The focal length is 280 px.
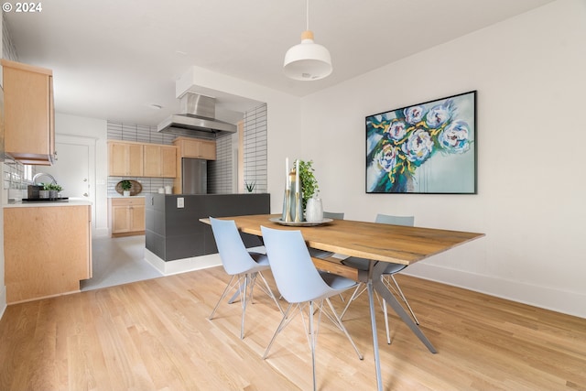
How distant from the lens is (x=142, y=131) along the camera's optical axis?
21.1 feet

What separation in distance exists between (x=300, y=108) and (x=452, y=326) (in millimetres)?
3582

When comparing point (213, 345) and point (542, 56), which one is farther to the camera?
point (542, 56)

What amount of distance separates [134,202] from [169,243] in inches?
129

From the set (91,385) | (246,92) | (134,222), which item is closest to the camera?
(91,385)

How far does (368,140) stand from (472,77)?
47.6 inches

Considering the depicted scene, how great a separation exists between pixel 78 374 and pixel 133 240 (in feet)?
14.6

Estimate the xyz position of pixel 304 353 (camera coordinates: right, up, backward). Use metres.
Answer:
(0.07, -0.94, -1.68)

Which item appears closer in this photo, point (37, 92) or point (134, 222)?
point (37, 92)

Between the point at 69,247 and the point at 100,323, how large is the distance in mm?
995

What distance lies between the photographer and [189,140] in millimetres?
6469

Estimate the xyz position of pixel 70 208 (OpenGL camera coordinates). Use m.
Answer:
(-2.06, -0.12, -2.62)

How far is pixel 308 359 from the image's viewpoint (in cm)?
163

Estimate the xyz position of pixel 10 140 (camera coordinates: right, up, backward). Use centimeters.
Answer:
(-220, 43, -221)

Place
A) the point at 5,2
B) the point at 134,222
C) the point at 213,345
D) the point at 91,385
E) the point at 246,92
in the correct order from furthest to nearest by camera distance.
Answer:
the point at 134,222
the point at 246,92
the point at 5,2
the point at 213,345
the point at 91,385

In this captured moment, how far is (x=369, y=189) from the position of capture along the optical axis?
3.55 metres

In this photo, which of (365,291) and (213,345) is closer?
(213,345)

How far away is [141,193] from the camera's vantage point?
21.2ft

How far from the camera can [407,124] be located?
315 centimetres

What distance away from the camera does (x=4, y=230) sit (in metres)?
2.32

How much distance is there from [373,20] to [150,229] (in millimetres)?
3448

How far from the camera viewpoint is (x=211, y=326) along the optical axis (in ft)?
6.62

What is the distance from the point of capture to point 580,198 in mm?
2176
